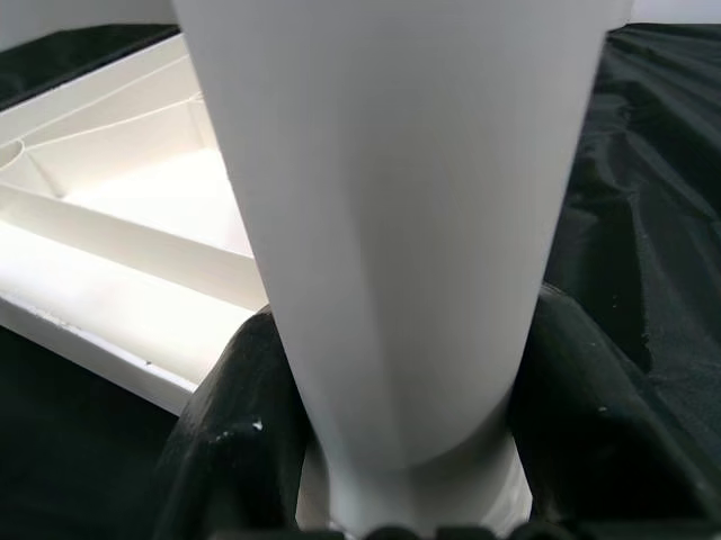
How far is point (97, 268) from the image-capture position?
0.213 meters

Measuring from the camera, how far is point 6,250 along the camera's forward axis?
22.2 cm

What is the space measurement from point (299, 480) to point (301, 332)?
0.080 feet

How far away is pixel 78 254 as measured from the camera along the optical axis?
0.220m

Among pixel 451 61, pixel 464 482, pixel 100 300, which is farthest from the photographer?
pixel 100 300

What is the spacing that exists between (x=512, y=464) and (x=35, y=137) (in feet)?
0.982

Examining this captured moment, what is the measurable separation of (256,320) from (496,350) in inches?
1.40

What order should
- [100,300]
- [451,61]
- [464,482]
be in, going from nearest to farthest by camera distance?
[451,61] < [464,482] < [100,300]

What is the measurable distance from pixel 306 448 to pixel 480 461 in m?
0.026

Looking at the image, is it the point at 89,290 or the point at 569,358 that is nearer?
the point at 569,358

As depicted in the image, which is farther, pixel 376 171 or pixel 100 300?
pixel 100 300

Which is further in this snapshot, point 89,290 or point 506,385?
point 89,290

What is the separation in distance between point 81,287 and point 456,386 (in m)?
0.200

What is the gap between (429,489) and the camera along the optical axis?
68mm

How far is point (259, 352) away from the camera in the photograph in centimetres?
6.3

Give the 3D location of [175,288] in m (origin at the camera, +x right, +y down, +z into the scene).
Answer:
(-0.081, 0.010, 0.199)

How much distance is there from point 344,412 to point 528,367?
0.085 feet

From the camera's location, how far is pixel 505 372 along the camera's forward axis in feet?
0.198

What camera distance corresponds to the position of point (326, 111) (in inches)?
2.01

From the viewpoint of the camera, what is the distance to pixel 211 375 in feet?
0.208

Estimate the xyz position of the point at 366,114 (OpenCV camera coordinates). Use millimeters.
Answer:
(1, -17, 51)

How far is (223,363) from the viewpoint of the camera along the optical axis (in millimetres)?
63

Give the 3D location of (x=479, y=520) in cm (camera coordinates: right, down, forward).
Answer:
(2.0, 4.2, 7.5)
